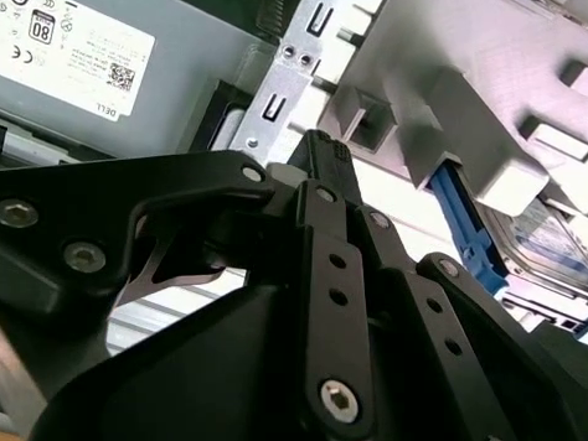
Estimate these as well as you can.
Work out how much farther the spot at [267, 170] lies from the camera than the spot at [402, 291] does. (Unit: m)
0.034
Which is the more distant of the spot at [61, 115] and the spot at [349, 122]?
spot at [349, 122]
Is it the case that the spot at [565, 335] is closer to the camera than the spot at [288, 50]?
No
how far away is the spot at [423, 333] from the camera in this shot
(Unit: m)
0.087
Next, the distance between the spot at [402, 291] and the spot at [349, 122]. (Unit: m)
0.252
